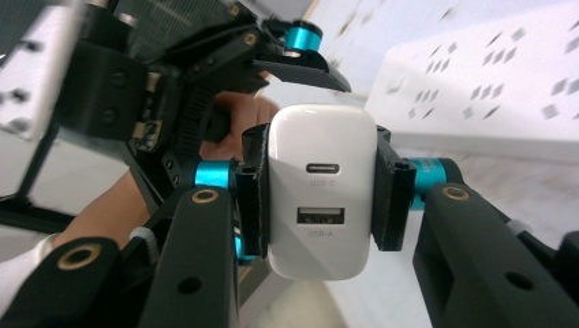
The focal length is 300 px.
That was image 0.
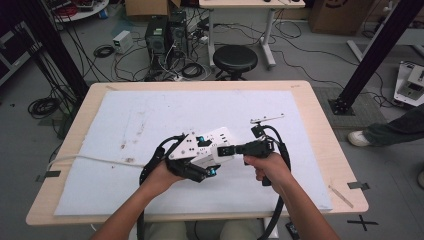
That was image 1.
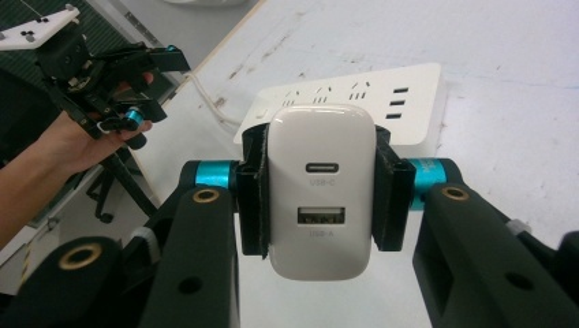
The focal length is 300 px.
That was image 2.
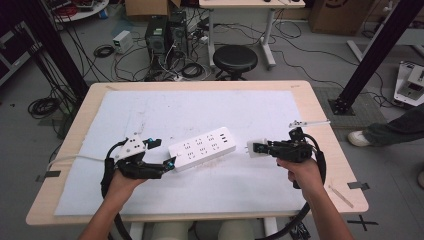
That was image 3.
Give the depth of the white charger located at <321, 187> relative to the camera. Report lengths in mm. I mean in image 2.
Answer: 95 mm.
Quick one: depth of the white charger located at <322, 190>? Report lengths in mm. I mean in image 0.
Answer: 97 mm.
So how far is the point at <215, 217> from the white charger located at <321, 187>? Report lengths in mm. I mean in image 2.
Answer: 39 mm.
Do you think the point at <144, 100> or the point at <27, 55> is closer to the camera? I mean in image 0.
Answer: The point at <27, 55>.
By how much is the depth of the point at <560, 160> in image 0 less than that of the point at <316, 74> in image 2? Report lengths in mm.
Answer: 224 mm.
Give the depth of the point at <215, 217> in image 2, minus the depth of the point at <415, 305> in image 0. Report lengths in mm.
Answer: -128 mm.
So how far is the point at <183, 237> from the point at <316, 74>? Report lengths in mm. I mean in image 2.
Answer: 356 mm.
